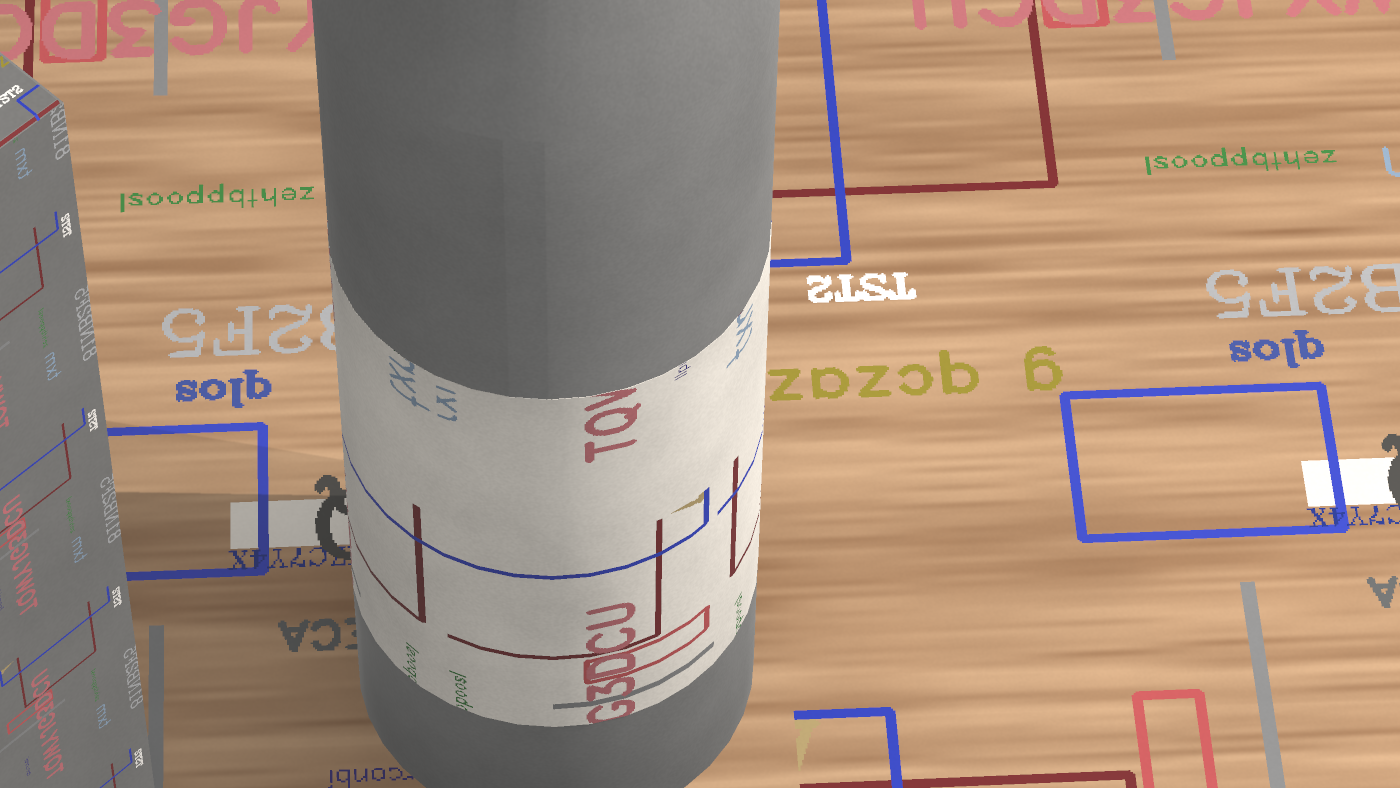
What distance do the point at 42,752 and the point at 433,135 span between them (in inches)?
5.89

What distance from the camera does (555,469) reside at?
1000 mm

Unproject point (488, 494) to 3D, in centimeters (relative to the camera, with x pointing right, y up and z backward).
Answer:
(-4.2, -2.0, -101.0)

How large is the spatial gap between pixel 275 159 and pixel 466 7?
12.29 inches

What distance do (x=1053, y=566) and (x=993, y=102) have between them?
13.7 centimetres

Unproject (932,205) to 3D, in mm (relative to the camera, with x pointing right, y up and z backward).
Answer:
(55, 45, -1212)

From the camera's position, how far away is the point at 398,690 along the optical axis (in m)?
1.090

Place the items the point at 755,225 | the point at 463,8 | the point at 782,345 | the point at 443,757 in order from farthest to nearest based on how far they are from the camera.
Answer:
the point at 782,345 > the point at 443,757 > the point at 755,225 > the point at 463,8

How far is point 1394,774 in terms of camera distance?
1.117 m

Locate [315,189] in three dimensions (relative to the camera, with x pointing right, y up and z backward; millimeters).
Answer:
(-92, 49, -1212)

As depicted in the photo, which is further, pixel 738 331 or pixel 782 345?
pixel 782 345

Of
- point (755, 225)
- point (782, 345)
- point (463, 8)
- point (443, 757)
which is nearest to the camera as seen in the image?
point (463, 8)

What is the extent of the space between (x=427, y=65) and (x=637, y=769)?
0.228m

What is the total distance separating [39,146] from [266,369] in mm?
327

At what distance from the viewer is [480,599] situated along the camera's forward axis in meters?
1.040

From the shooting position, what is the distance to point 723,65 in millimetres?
929

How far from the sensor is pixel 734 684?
3.624 ft

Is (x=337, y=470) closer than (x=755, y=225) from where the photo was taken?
No

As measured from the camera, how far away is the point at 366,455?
1.031 meters

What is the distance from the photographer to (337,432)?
1169 mm

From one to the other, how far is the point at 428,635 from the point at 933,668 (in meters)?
0.130

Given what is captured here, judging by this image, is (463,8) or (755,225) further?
(755,225)

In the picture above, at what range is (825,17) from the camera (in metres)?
1.247
